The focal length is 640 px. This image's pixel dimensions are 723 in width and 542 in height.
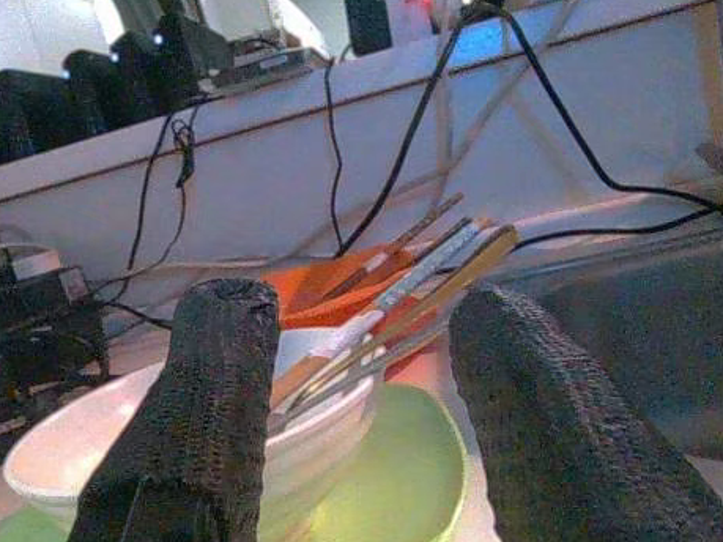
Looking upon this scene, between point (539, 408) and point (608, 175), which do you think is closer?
point (539, 408)

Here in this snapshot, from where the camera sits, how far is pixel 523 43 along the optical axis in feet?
1.93

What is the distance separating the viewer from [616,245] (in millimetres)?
606

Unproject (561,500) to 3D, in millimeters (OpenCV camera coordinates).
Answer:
(20, 24, 66)

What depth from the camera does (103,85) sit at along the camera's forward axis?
713 mm

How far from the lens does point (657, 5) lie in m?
0.58

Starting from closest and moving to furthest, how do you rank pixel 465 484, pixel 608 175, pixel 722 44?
pixel 465 484 < pixel 722 44 < pixel 608 175

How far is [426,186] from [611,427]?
58.8cm

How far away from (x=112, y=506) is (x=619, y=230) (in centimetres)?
63.6

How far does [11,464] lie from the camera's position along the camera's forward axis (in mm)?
235

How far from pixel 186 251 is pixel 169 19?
25.2 cm

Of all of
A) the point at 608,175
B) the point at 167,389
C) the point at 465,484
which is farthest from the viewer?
the point at 608,175

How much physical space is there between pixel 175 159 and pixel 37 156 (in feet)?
0.51

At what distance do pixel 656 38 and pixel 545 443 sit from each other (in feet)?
2.06

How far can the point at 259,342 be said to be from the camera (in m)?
0.09

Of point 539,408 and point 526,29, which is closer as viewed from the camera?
point 539,408

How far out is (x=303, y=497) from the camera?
225mm

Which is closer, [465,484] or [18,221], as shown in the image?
[465,484]

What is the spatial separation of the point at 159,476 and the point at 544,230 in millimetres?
622

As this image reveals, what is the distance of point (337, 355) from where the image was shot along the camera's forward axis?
23.9 cm

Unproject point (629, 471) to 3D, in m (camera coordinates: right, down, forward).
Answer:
(0.026, 0.020, 0.063)

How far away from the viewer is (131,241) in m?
0.69

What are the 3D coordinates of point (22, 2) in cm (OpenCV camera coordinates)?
(-55.3, -44.0, 99.8)
